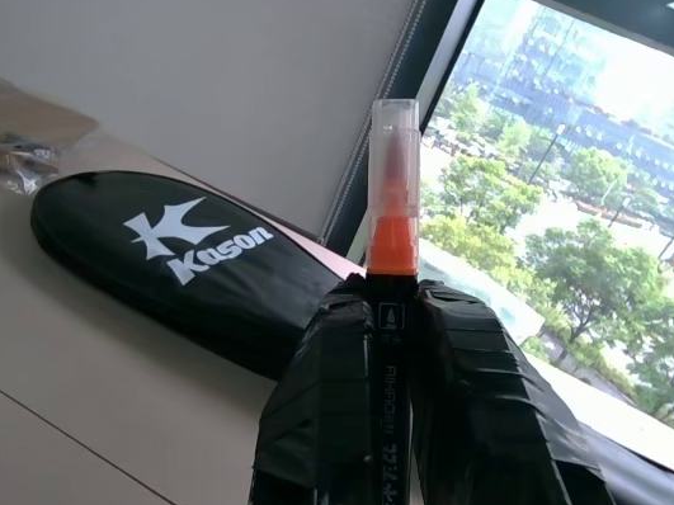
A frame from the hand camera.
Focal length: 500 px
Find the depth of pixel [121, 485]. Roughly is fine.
11in
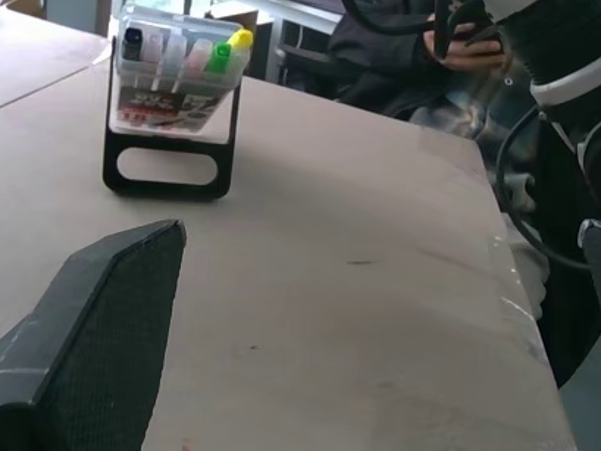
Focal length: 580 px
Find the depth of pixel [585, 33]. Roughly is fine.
11in
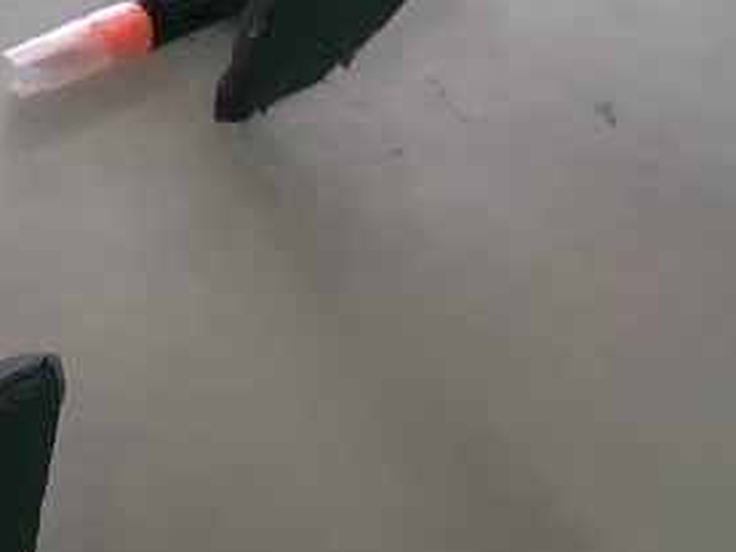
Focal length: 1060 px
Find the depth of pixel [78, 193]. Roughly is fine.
8in
